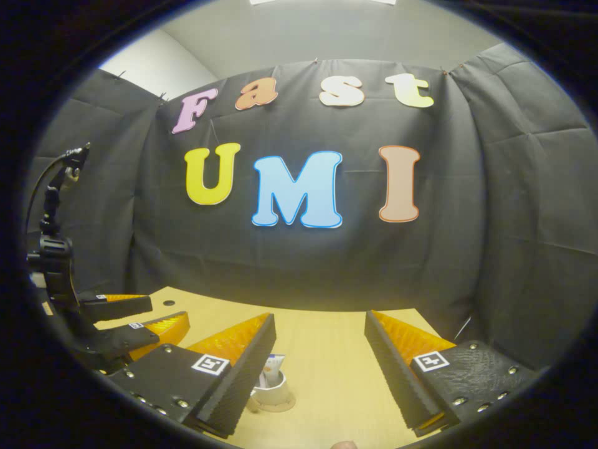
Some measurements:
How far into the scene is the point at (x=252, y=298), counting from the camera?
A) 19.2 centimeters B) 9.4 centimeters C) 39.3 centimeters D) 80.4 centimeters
D)
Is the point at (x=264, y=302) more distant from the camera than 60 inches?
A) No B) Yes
A)
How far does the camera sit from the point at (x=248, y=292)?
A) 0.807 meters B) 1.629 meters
A)
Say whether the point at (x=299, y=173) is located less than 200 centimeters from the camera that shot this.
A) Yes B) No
A)
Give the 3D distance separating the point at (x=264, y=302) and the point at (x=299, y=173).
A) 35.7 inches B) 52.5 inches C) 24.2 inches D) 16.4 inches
C)
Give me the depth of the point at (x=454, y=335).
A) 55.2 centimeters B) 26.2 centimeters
A)
